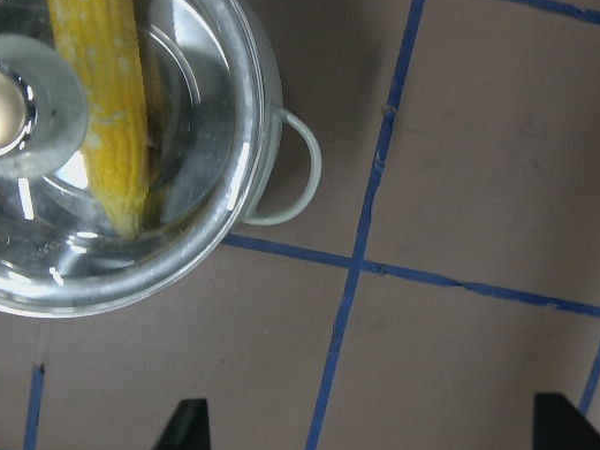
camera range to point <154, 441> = 0.487 metres.
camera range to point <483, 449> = 0.486 metres.
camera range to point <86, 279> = 0.331 metres.
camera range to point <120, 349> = 0.469 metres.
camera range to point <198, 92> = 0.376 metres.
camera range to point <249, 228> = 0.445 metres.
